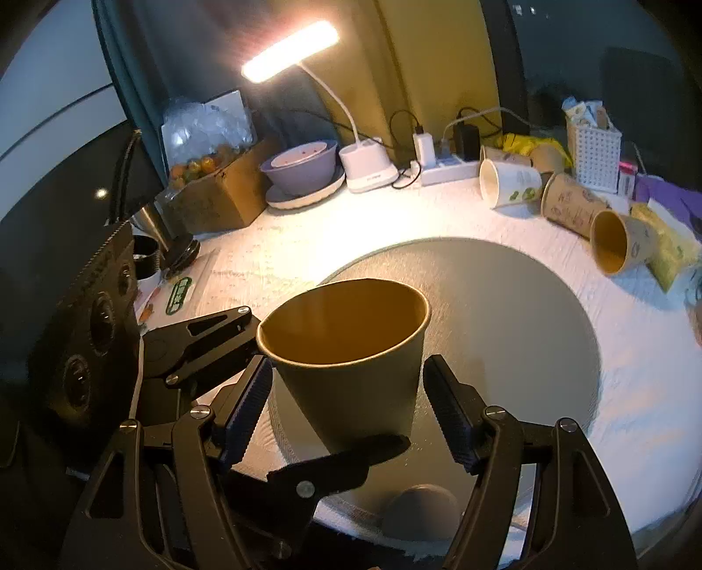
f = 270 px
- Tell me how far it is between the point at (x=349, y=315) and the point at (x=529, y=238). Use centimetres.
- 29 centimetres
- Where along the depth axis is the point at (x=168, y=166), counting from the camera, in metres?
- 0.51 metres
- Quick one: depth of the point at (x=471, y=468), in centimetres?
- 6 centimetres
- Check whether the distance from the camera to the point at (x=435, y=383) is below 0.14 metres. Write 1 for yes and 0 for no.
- 1
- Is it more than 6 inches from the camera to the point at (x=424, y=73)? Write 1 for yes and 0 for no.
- 1
